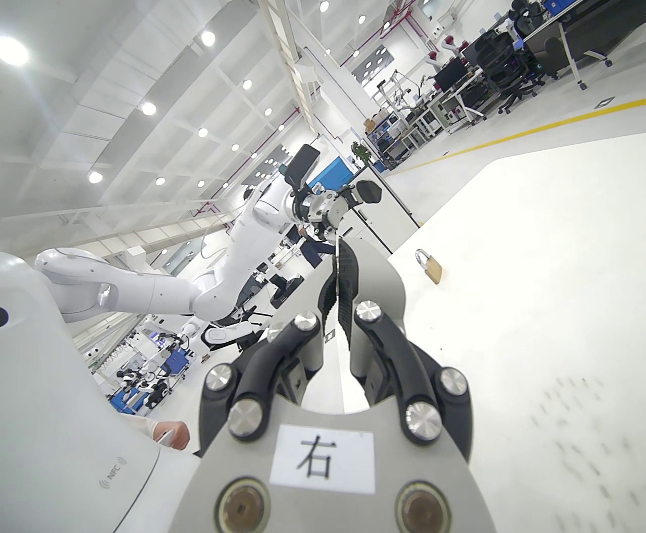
What depth would a depth sensor at the camera report for the point at (x=174, y=223) in feet? Around 18.4 feet.
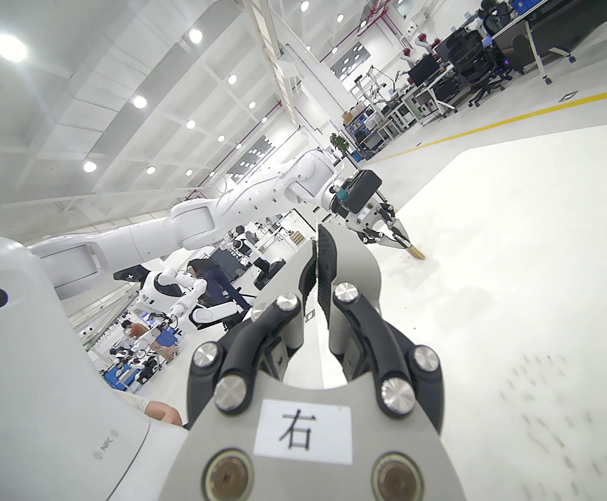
What depth would a depth sensor at the camera report for the point at (x=108, y=70) in feet? Around 7.8 feet.
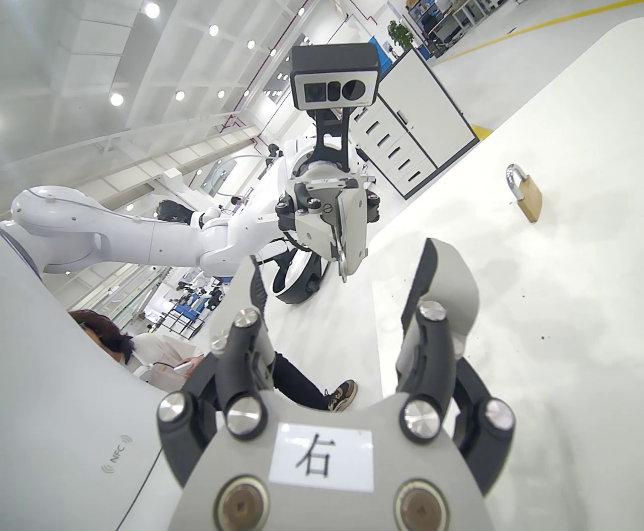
What depth would a depth sensor at the camera report for the point at (x=103, y=50) in feet? Around 7.9 feet.
